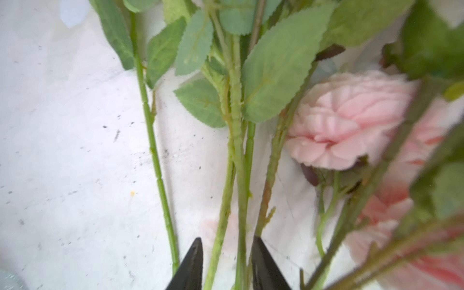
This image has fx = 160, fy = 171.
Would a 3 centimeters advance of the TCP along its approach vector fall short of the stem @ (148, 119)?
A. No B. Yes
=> B
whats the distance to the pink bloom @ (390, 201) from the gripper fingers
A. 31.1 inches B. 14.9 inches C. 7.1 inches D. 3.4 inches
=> D
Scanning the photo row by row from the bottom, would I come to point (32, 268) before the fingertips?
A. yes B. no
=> A
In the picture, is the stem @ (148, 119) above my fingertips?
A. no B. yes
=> B
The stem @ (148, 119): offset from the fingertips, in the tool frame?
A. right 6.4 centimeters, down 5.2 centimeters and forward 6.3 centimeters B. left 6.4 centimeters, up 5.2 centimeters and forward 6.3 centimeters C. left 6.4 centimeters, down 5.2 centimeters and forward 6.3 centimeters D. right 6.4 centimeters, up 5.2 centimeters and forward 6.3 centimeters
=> B
